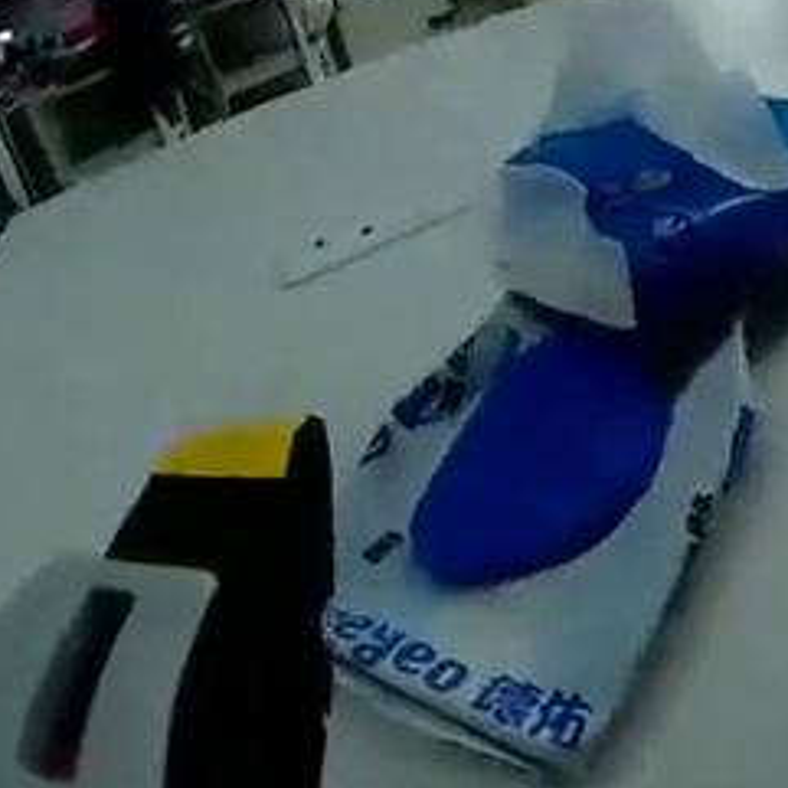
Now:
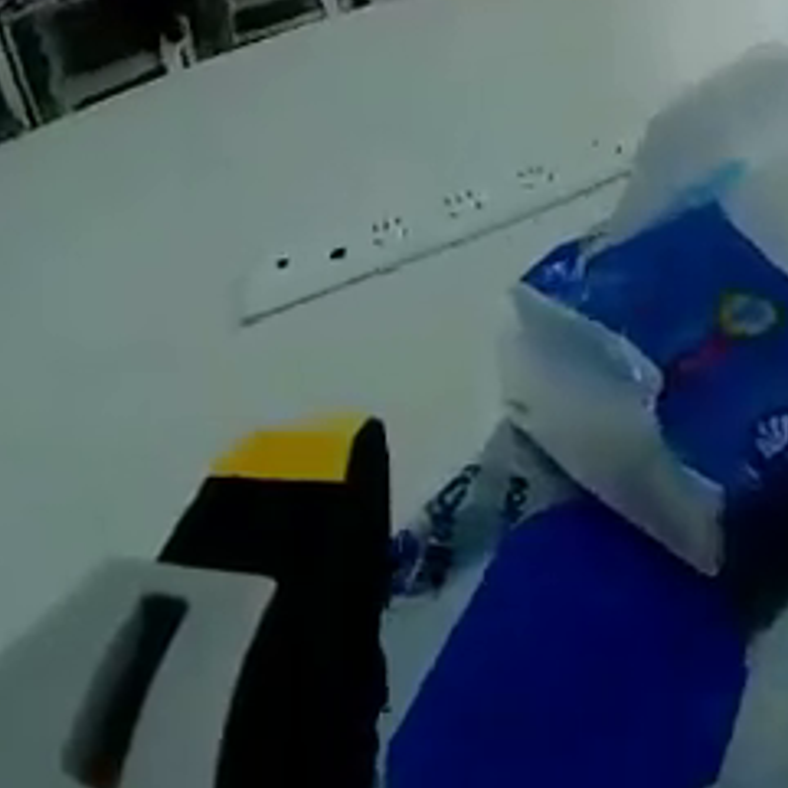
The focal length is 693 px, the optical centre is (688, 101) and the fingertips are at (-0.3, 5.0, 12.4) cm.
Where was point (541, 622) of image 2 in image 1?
[525, 410]
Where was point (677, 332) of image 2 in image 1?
[605, 174]
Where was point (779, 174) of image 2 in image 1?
[670, 89]
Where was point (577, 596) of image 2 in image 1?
[550, 391]
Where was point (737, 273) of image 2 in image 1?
[644, 156]
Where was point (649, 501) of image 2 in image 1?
[588, 294]
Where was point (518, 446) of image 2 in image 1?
[512, 307]
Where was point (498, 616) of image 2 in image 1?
[496, 418]
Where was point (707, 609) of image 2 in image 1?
[639, 380]
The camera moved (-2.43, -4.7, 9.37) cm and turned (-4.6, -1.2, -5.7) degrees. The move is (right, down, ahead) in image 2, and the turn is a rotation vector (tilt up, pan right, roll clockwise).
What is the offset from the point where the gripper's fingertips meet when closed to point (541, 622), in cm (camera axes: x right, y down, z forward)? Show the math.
Same point in image 1: (525, 410)
Lens distortion: too large to triangulate
Depth ≈ 13.4 cm
Right of the camera ≈ -3.7 cm
Down from the camera ≈ 13.0 cm
Offset = (right, down, depth) − fingertips = (-3.7, 13.0, 13.4) − (-0.3, 5.0, 12.4) = (-3.4, 8.0, 1.0) cm
Between the fingers? no
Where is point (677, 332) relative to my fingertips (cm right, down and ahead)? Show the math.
Same point in image 1: (605, 174)
Lens distortion: small
Corrected for the turn = (605, 174) rotated by (4.6, 1.2, 5.7) degrees = (616, 110)
Parallax in y = 110 − 332 = -222 px
Pixels from centre = 110 − 101 = 9 px
Depth = (focal length × move down − pixels from centre × move ahead) / parallax = (693 × (-4.7) − 9 × 9.37) / (-222) = (-3257.1 − 84.33) / (-222) = -3341.43 / (-222) = 15.1 cm
Right of the camera ≈ -0.3 cm
Down from the camera ≈ 5.2 cm
Offset = (right, down, depth) − fingertips = (-0.3, 5.2, 15.1) − (-0.3, 5.0, 12.4) = (0.0, 0.2, 2.7) cm
Between the fingers? no
